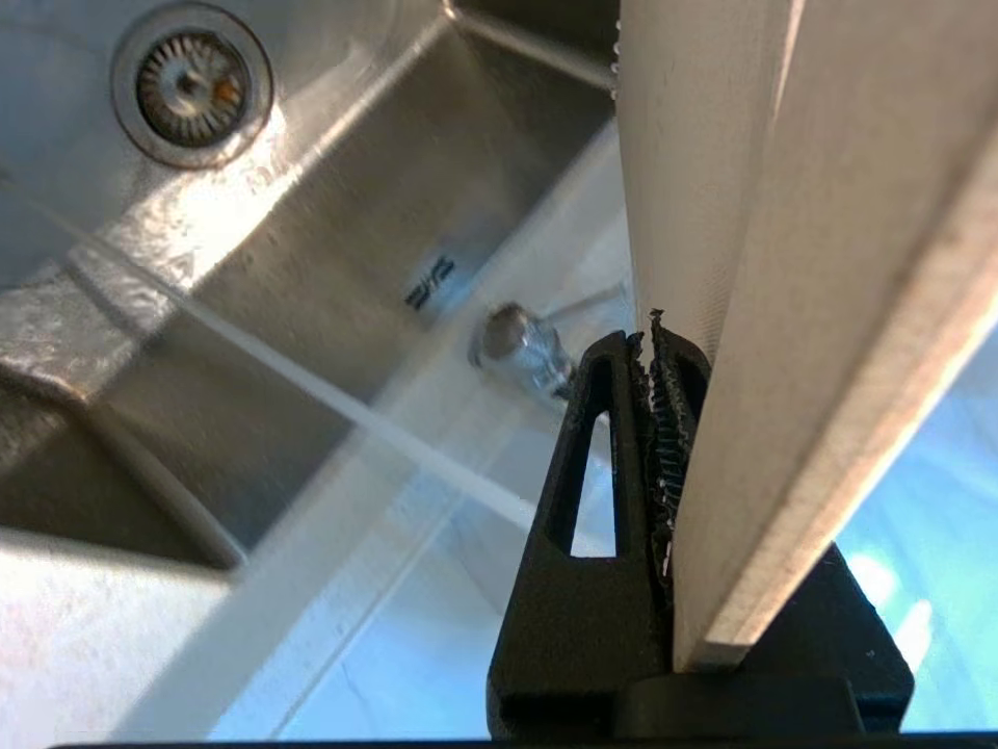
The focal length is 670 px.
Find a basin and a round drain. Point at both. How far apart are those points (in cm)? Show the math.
Basin: pixel (116, 438), depth ≈ 49.7 cm
Round drain: pixel (191, 76), depth ≈ 46.4 cm
Offset in the image plane ≈ 26.6 cm
Depth offset = 49.7 - 46.4 = 3.3 cm
Straight-line distance = sqrt(offset in the image plane^2 + depth offset^2) = sqrt(26.6^2 + 3.3^2) = 26.8 cm
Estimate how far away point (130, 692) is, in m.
0.413
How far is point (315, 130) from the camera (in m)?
0.572
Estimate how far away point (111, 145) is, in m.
0.440
